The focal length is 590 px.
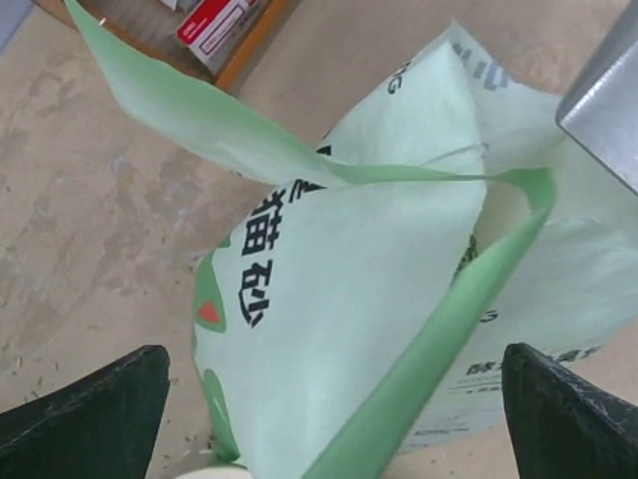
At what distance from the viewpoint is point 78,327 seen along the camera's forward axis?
1.492ft

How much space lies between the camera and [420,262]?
196mm

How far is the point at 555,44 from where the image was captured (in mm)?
429

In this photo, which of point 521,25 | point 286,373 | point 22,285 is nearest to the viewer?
point 286,373

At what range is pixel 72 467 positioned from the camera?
0.330ft

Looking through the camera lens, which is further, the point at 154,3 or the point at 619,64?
the point at 154,3

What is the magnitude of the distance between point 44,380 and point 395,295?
0.354 metres

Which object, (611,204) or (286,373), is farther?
(611,204)

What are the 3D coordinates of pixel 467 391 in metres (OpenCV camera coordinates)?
(0.068, 0.070, 0.265)

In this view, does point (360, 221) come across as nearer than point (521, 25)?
Yes

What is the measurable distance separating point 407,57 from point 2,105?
0.326 meters

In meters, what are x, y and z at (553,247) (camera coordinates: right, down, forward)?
(0.077, 0.002, 0.189)

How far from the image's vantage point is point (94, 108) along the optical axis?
0.482 meters

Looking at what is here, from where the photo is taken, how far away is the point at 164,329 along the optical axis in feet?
1.454

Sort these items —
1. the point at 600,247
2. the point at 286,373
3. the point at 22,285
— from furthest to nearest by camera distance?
the point at 22,285 → the point at 286,373 → the point at 600,247

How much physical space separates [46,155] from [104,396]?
417 mm

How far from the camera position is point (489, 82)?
0.238m

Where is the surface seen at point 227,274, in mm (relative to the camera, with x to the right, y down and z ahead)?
(-40, 15, 264)

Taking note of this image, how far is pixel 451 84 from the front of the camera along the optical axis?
0.195 metres

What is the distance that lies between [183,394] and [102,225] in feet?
0.468

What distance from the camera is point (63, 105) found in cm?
48.6

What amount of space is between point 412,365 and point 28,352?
1.356 ft
